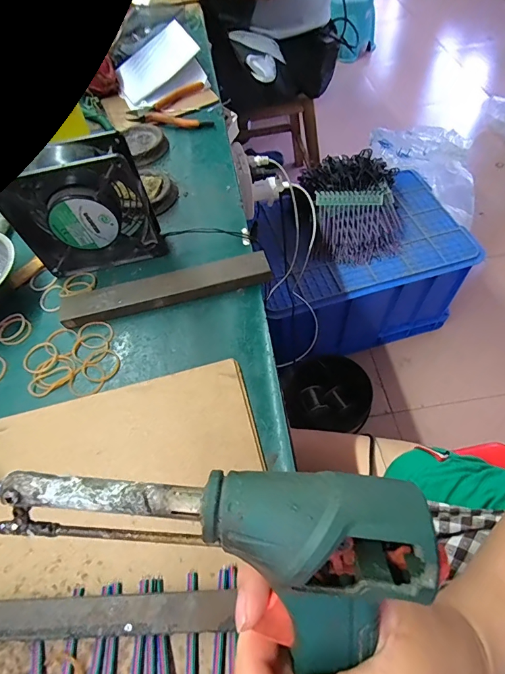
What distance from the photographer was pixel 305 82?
1.024 m

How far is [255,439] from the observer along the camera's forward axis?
0.296m

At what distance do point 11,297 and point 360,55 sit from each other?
99.85 inches

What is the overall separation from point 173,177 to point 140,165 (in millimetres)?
51

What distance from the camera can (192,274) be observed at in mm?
376

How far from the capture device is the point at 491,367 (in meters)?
1.168

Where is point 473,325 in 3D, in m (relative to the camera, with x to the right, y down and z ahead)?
(0.718, -0.036, 1.225)

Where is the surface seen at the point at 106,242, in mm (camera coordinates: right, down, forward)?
(-146, -95, 378)

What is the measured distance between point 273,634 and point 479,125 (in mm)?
2065

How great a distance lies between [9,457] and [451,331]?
49.10 inches

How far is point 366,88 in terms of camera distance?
205.2cm

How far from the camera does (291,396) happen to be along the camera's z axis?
3.398 feet

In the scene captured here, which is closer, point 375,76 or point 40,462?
point 40,462

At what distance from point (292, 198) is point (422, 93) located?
216.5 cm

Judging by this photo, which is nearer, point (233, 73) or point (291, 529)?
point (291, 529)

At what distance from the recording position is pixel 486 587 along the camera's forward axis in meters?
0.206

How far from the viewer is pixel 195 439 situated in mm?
299

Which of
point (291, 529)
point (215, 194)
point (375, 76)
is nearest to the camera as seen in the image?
point (291, 529)

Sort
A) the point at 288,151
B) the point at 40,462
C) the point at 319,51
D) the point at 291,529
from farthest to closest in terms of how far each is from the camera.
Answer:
1. the point at 288,151
2. the point at 319,51
3. the point at 40,462
4. the point at 291,529

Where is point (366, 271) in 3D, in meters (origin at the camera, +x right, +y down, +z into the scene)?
(0.287, -0.165, 0.953)

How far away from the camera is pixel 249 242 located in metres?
0.410

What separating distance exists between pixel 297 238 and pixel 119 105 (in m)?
0.359

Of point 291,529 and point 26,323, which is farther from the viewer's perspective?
point 26,323
